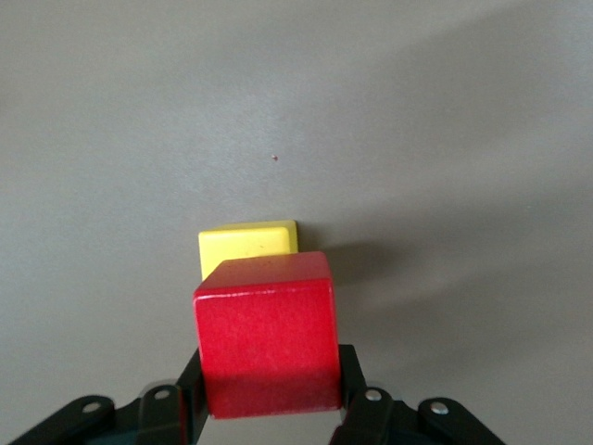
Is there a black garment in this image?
no
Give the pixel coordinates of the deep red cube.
[265, 336]
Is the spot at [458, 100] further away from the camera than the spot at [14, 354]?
no
